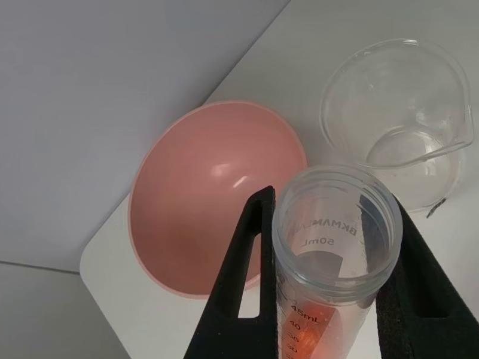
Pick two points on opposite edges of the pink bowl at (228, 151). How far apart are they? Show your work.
Actual span ≈ 14.9 cm
Edges: (144, 268), (266, 108)
Span in the image = √((266 − 144)² + (268 − 108)²) = 201 px
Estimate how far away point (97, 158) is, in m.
0.358
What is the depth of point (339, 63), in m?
0.358
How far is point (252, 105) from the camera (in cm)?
28.4
